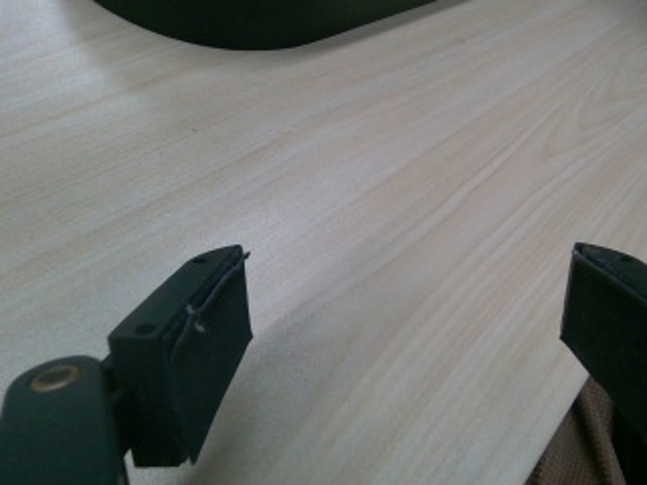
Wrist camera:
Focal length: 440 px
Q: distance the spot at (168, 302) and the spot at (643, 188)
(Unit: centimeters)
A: Looks like 24.1 cm.
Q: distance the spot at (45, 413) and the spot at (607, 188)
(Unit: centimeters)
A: Looks like 23.6 cm.
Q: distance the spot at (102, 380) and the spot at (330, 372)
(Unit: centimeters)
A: Looks like 8.1 cm.
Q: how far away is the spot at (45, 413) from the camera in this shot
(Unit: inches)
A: Roughly 2.3 in from the viewpoint.
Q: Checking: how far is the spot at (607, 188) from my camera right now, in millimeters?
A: Around 206 mm.
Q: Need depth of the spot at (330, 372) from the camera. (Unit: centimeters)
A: Looks like 13.4 cm.
